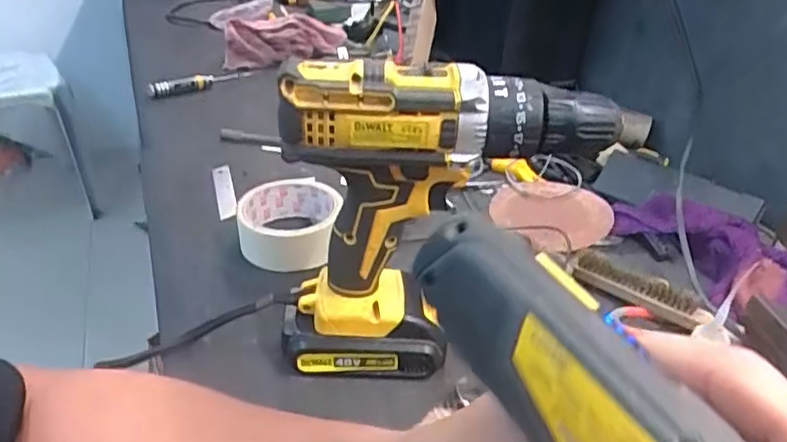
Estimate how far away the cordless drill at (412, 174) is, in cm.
38.6
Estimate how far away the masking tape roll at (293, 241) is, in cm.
52.5
